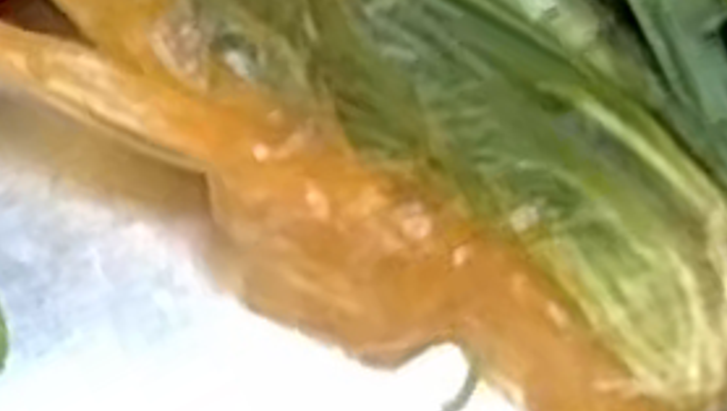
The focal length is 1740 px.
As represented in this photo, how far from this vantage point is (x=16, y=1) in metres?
0.71

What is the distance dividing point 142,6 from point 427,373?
0.20 m

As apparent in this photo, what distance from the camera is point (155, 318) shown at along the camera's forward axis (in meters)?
0.71

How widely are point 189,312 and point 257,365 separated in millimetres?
35

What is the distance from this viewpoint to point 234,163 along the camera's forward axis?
0.65 metres

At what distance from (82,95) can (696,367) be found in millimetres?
256

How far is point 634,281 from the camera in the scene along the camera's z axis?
2.214 feet

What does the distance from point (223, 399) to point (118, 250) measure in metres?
0.08

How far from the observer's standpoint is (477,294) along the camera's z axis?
26.50 inches

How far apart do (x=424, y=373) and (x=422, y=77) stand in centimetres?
13.2

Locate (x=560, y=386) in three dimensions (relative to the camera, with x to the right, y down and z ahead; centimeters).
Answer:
(7.6, 6.9, 68.0)

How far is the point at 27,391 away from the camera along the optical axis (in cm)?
68.5

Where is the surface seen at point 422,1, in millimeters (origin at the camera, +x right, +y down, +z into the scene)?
(23, -81, 688)

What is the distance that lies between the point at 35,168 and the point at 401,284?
172mm

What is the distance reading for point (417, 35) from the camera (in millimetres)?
666

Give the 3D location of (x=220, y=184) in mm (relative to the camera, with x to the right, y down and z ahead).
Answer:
(-54, -8, 655)

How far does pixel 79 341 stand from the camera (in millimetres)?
698

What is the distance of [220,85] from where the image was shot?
63.6cm
